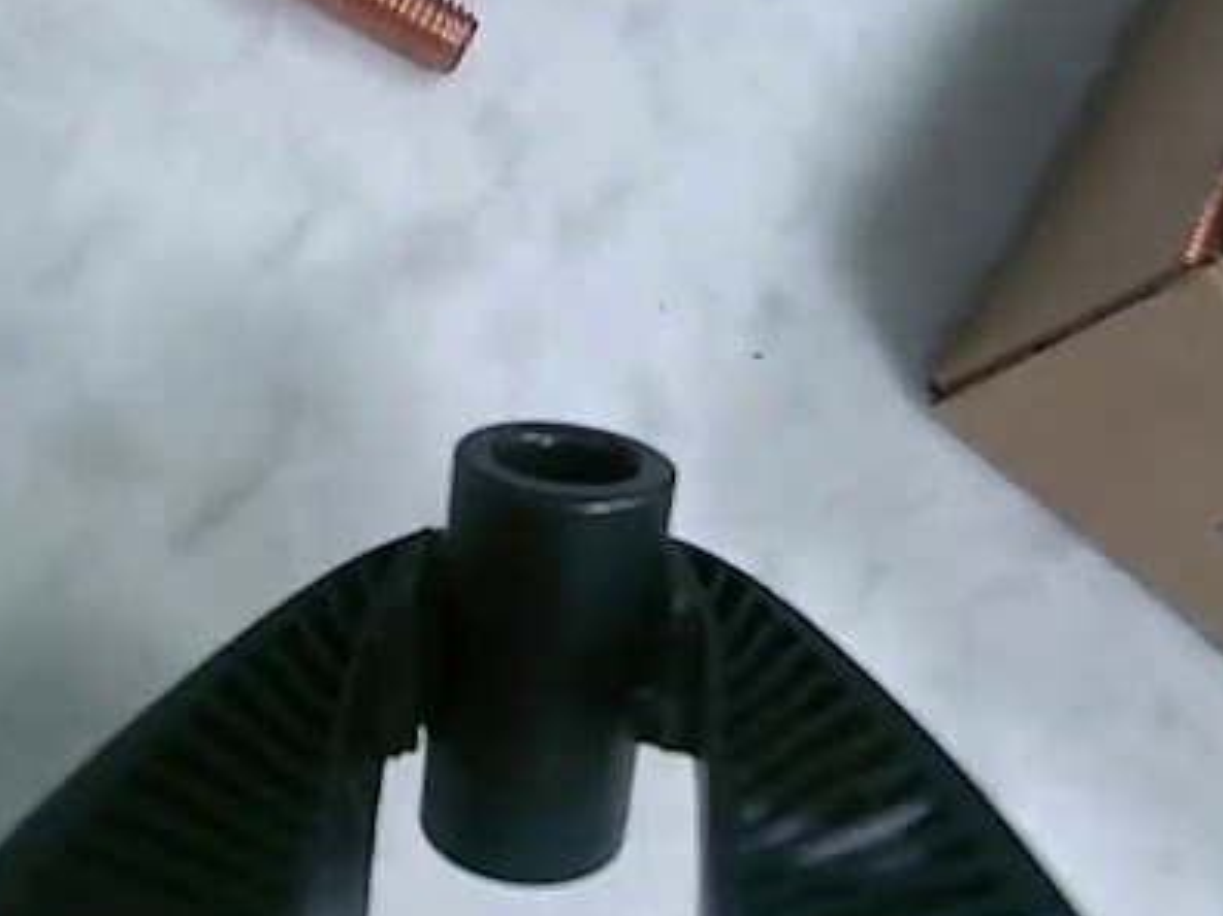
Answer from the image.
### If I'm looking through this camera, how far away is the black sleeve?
115 mm

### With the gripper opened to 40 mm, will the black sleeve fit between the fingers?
yep

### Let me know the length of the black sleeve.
40 mm

